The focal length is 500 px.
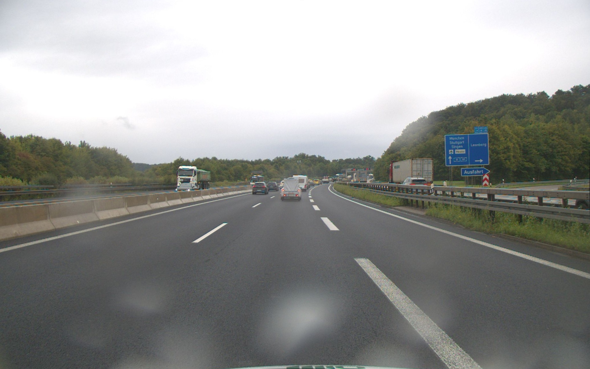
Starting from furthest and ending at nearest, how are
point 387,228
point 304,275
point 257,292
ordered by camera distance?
point 387,228, point 304,275, point 257,292

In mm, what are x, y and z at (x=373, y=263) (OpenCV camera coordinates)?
(1408, 1502, 9505)

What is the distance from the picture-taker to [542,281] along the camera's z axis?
798 centimetres

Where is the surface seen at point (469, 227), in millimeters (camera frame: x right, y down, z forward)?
(6152, 1571, 18012)

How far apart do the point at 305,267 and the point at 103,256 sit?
427 cm

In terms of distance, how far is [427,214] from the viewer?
77.6 feet

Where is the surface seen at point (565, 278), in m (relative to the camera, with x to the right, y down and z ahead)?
(4.36, 1.52, 8.13)

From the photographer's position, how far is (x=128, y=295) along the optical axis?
6748 millimetres

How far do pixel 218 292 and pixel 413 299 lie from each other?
2705 millimetres

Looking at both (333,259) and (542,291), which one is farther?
(333,259)

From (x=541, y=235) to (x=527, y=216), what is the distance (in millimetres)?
2079

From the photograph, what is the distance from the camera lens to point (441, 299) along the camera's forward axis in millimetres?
6629

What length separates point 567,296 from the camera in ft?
22.5

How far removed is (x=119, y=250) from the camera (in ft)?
36.8

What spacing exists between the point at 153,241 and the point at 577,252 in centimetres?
1018

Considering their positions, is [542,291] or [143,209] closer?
[542,291]

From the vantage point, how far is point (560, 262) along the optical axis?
32.2 feet

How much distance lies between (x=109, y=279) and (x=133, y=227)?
931 cm

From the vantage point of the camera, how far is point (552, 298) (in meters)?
6.78

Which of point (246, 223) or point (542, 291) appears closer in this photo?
point (542, 291)

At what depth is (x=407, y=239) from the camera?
13729 mm

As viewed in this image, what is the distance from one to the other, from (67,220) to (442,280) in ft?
42.6

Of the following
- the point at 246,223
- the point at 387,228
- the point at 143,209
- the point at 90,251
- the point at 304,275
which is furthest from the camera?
the point at 143,209
